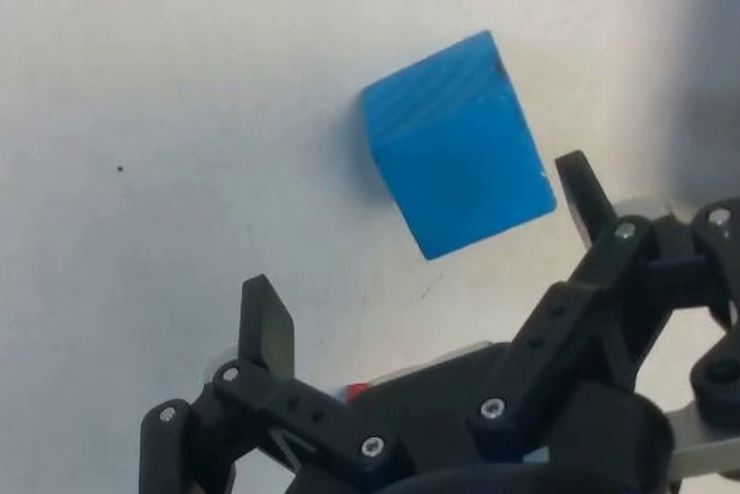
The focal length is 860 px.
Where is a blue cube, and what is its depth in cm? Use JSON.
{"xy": [457, 143], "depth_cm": 27.7}
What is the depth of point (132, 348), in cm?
40.4
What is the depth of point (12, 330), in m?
0.399
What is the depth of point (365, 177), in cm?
34.4
